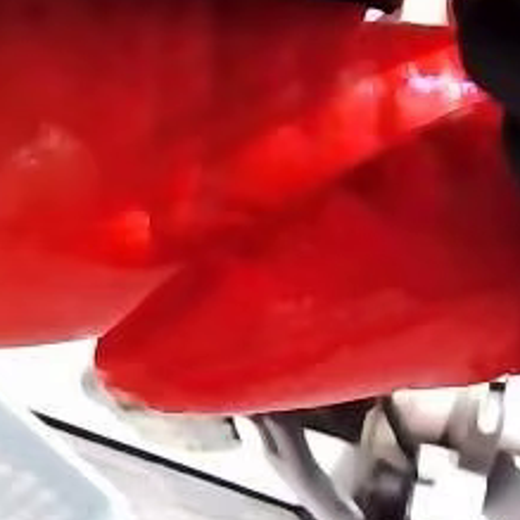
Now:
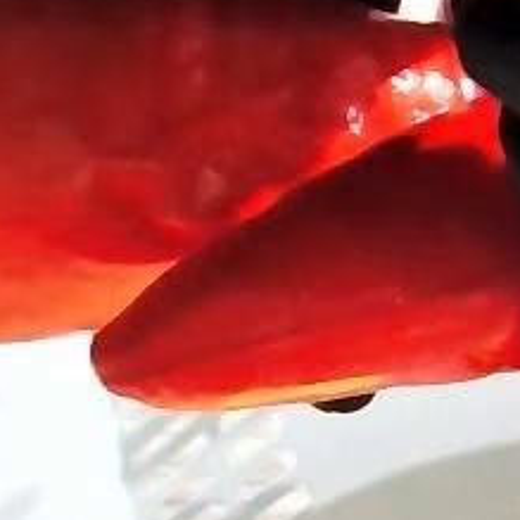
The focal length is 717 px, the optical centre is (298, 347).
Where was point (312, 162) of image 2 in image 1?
moved
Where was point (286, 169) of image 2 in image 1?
moved
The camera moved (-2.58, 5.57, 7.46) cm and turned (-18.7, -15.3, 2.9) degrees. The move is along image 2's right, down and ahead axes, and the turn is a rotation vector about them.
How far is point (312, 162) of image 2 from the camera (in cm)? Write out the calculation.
Match in image 1: it moved, so can't triangulate
Estimated depth ≈ 9.4 cm
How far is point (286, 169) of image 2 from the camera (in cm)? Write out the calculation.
Match in image 1: it moved, so can't triangulate
Estimated depth ≈ 9.3 cm
